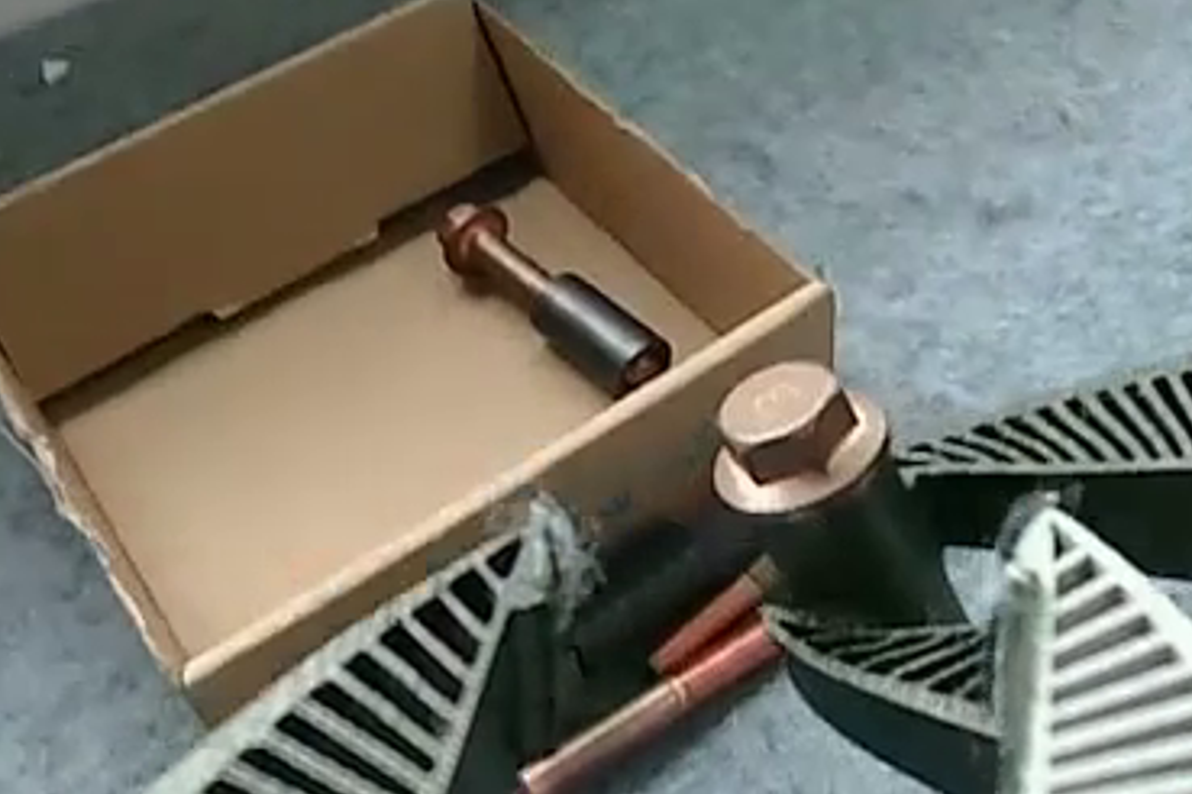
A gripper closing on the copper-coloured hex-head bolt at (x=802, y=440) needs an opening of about 19 mm.
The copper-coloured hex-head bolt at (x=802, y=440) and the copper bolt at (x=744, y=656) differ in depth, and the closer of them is the copper-coloured hex-head bolt.
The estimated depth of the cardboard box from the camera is 379 mm.
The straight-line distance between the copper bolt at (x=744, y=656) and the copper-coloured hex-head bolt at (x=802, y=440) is 149 mm.
